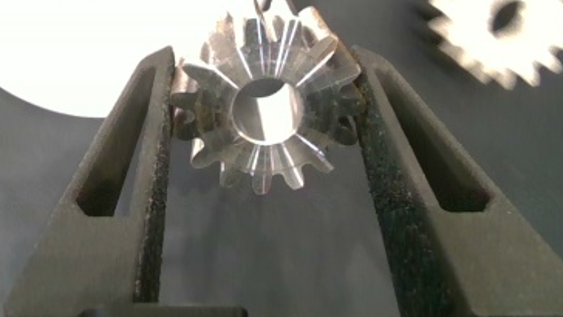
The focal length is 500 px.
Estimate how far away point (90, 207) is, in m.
0.081
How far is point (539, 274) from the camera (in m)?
0.066
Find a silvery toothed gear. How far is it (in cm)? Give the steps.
Location: (266, 99)
Edges: (211, 163), (331, 34)
Size in the image = sqrt((331 - 211)^2 + (163 - 34)^2) = 176 px
True size: about 3.9 cm
Distance = focal length * true size / size in the image = 500 * 3.9 / 176 = 11.1 cm
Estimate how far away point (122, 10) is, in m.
0.187
